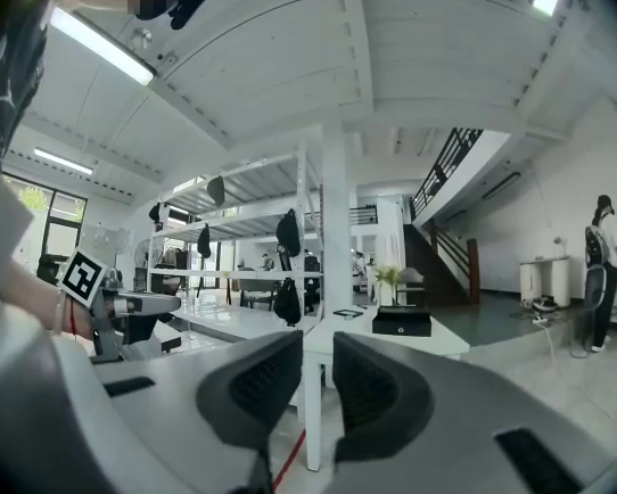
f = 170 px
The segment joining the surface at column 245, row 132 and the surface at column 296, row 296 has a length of 2.3 metres.
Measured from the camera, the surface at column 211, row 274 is 1.2 metres away.
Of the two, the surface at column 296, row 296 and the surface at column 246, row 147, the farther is the surface at column 246, row 147.
